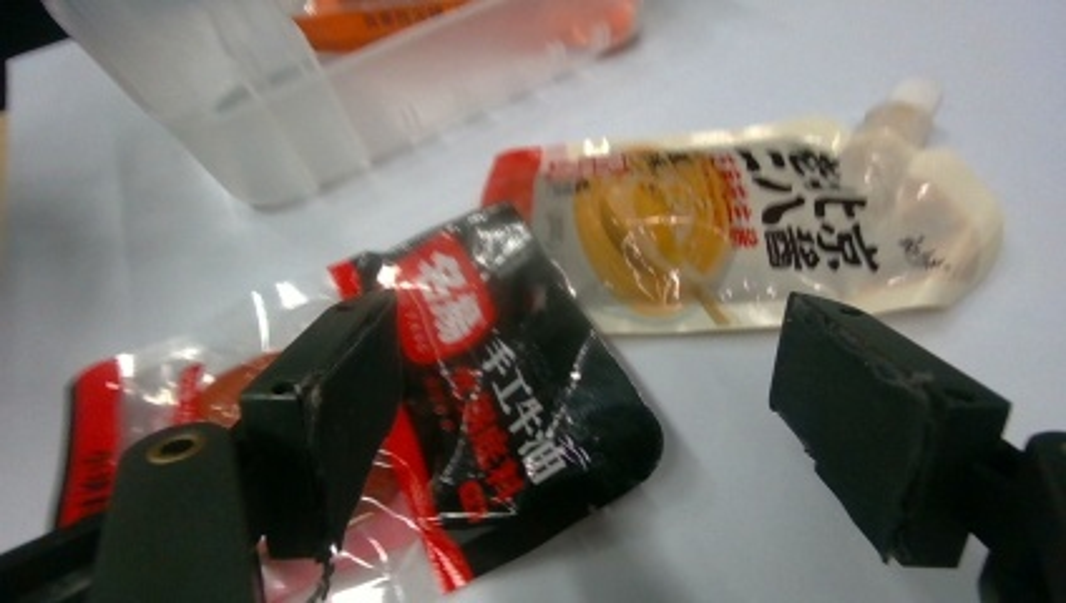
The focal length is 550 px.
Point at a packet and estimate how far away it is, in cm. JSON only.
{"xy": [700, 222], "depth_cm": 17.4}
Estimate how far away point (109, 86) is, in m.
0.34
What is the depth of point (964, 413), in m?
0.06
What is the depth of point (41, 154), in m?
0.30
